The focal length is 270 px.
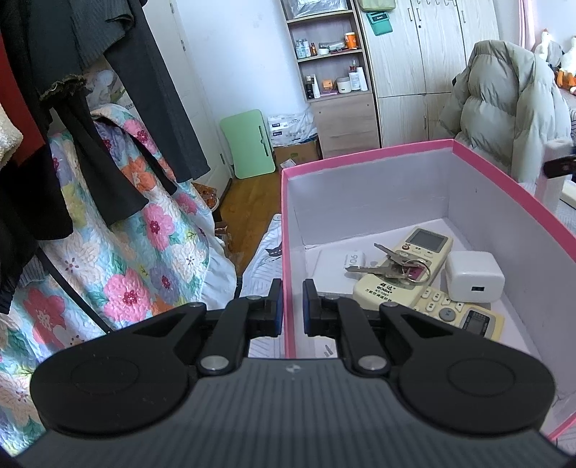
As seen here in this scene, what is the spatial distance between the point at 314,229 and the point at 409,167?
5.14 inches

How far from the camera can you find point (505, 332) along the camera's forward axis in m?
0.167

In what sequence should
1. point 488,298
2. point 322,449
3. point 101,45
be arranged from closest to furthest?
1. point 322,449
2. point 488,298
3. point 101,45

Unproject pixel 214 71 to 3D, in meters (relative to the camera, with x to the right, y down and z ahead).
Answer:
(-0.636, -1.249, 1.907)

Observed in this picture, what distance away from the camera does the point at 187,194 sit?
1020 millimetres

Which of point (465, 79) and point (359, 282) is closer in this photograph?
point (359, 282)

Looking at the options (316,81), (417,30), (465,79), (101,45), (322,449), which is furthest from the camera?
(316,81)

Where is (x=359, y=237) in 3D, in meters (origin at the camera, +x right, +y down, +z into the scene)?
(0.082, 0.017, 0.320)

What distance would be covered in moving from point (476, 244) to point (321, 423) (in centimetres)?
28.2

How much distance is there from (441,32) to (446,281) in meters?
1.938

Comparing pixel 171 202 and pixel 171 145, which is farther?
pixel 171 202

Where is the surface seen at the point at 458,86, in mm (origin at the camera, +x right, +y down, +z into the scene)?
(759, -618, 932)

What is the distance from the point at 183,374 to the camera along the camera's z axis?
0.053 metres

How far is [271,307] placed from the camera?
0.098 m

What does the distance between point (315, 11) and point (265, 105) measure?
0.899 m

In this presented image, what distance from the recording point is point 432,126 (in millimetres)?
1693

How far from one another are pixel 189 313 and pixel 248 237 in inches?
62.61

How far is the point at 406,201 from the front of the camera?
293 mm

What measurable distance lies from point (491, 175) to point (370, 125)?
5.759ft

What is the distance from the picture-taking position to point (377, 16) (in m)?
1.282

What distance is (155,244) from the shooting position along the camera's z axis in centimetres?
85.3

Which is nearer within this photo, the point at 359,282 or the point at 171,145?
the point at 359,282

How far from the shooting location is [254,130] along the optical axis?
216.2 cm
